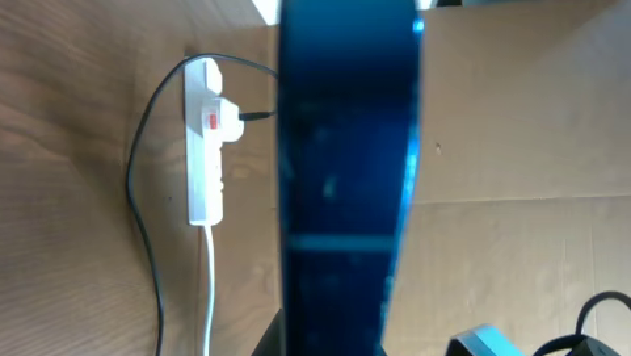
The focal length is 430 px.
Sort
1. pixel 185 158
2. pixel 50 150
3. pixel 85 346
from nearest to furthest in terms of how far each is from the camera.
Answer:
pixel 50 150 → pixel 85 346 → pixel 185 158

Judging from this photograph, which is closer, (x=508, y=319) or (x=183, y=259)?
(x=183, y=259)

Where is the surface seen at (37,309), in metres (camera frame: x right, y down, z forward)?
(-0.184, 0.087, 0.281)

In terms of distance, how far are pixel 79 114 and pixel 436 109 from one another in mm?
718

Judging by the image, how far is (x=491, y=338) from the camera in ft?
0.675

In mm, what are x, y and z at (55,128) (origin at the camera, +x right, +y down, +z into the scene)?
(-184, -35, 303)

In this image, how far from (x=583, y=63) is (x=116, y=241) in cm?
89.0

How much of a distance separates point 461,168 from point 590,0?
1.379 ft

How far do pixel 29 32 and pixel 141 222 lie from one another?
0.186 m

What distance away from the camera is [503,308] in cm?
86.6

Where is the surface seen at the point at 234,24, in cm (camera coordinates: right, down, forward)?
(-13.8, -26.0, 72.6)

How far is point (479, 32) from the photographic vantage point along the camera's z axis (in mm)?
877

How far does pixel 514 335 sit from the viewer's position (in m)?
0.860

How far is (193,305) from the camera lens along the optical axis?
0.522 meters

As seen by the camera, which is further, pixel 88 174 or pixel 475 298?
pixel 475 298

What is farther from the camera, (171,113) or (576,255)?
(576,255)

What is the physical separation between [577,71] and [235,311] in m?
0.794

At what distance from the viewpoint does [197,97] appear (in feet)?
1.673

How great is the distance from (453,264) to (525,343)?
0.699 ft

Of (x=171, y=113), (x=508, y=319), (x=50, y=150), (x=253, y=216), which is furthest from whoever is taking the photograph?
(x=508, y=319)

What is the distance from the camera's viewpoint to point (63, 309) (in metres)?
0.304

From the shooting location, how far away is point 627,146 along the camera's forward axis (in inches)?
32.05

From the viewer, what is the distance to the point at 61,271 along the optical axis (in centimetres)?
30.4
